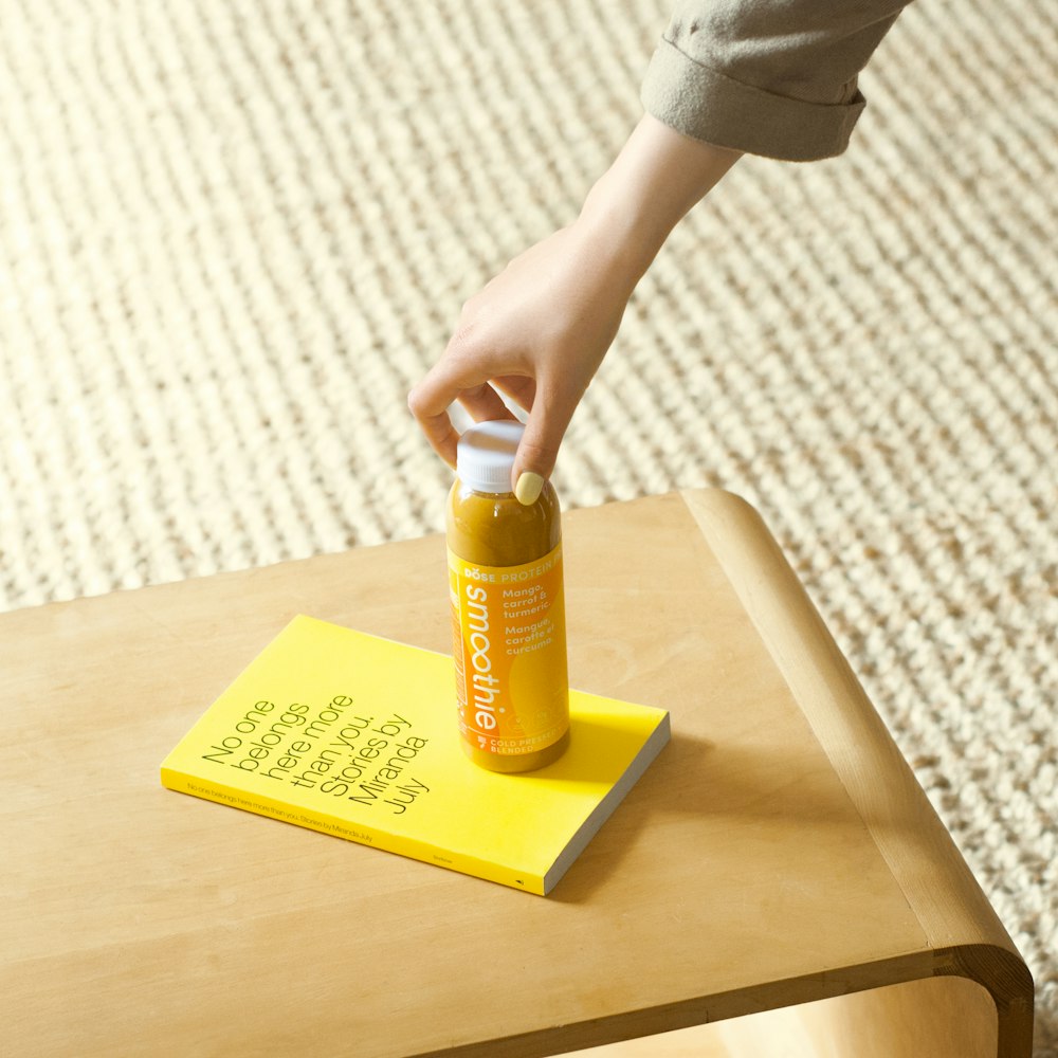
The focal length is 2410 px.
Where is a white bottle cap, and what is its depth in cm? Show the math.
Pixel: (489, 455)
Edges: (473, 489), (505, 419)
Size in the image = √((505 − 473)² + (489 − 419)²) = 77 px
Physical size ≈ 3.3 cm
Distance from the camera = focal length × physical size / size in the image = 2410 × 3.3 / 77 = 103.3 cm
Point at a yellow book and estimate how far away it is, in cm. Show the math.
Pixel: (403, 756)
Edges: (200, 723), (619, 799)
Size in the image = √((619 − 200)² + (799 − 723)²) = 426 px
Physical size ≈ 19.5 cm
Distance from the camera = focal length × physical size / size in the image = 2410 × 19.5 / 426 = 110.3 cm
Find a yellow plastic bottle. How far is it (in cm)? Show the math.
Pixel: (505, 607)
Edges: (489, 423), (521, 769)
Size in the image = √((521 − 489)² + (769 − 423)²) = 347 px
Physical size ≈ 15.2 cm
Distance from the camera = focal length × physical size / size in the image = 2410 × 15.2 / 347 = 105.6 cm
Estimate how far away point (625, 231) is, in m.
1.027
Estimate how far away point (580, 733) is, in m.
1.118
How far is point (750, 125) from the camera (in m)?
1.004
